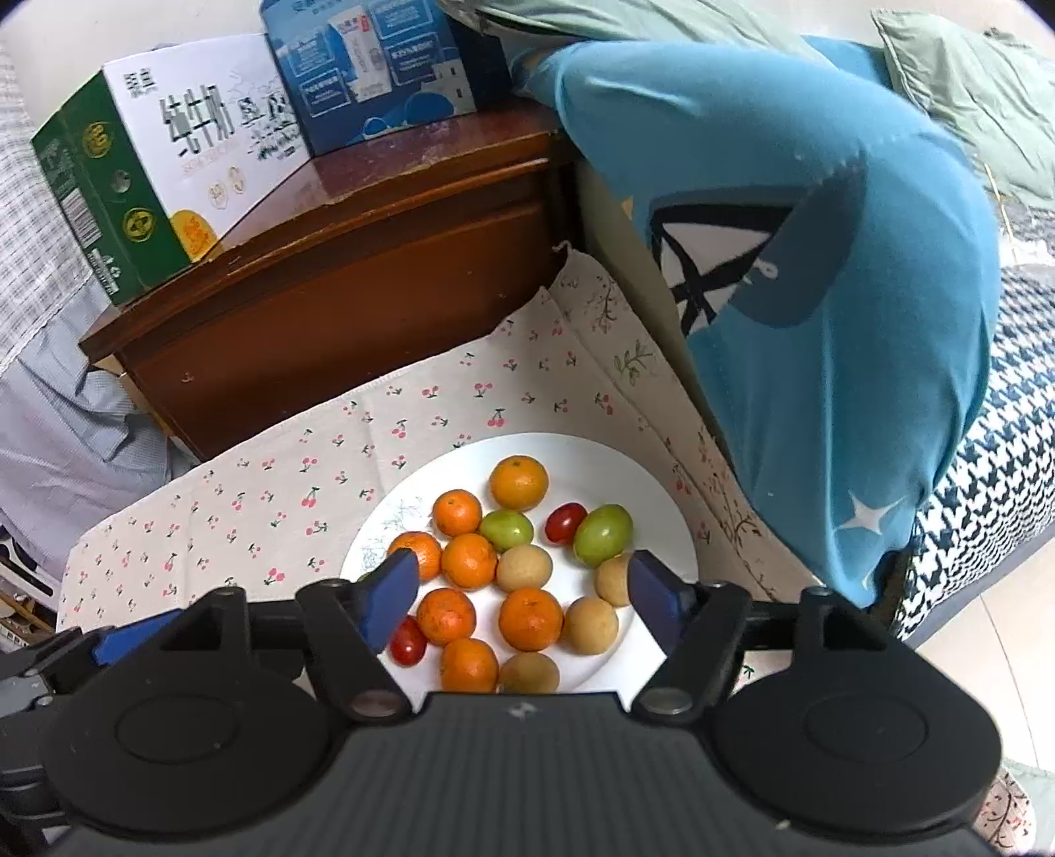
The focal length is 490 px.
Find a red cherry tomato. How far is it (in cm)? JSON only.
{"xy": [566, 519], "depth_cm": 27.1}
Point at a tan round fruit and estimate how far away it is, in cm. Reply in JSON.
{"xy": [525, 563], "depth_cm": 25.0}
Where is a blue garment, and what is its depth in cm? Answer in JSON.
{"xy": [844, 316], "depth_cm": 10.8}
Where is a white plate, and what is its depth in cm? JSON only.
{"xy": [591, 474], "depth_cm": 29.9}
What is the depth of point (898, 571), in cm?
18.7
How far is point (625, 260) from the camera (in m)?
0.29
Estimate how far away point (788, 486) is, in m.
0.16
